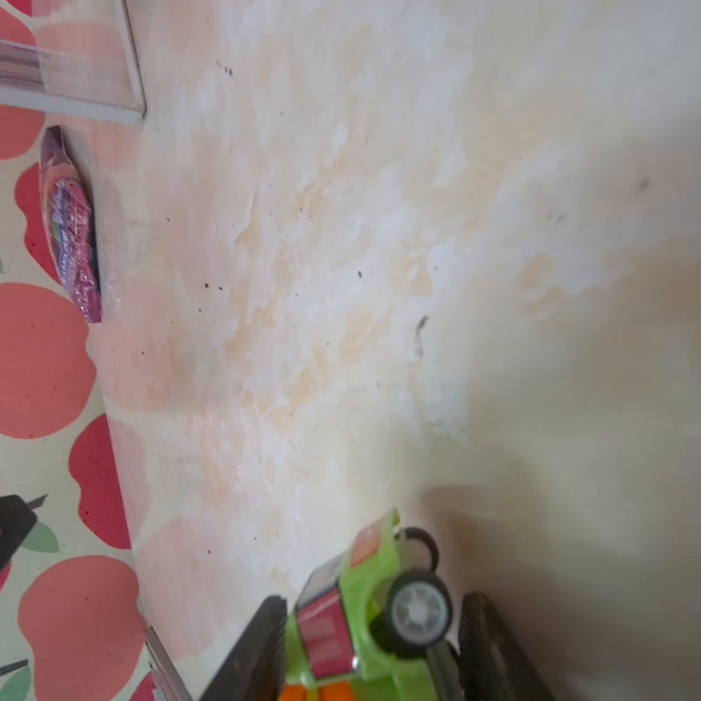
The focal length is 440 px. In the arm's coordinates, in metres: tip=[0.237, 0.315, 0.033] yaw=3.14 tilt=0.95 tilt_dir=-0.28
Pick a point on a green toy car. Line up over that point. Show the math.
Green toy car: at (366, 627)
Spot straight below the gripper: (368, 618)
Gap right in the image ≈ 0.011 m
Gap up in the image ≈ 0.011 m (measured in the arm's xy plane; from this camera angle, the point appears below the landing spot)
Image right, in the arm's axes = (cos(yaw), sin(yaw)) = (cos(3.14), sin(3.14)) = (-1.000, 0.002)
Image up, in the arm's axes = (-sin(yaw), cos(yaw)) = (-0.002, -1.000)
Move = gap right · image right + gap up · image up = 0.011 · (-1.000, 0.002) + 0.011 · (-0.002, -1.000) = (-0.011, -0.011) m
Target = tip + move = (0.237, 0.315) + (-0.011, -0.011) = (0.226, 0.304) m
Length of the move = √((-0.011)² + (-0.011)²) = 0.016 m
Already lined up (within 0.02 m)? 0.016 < 0.02, so yes
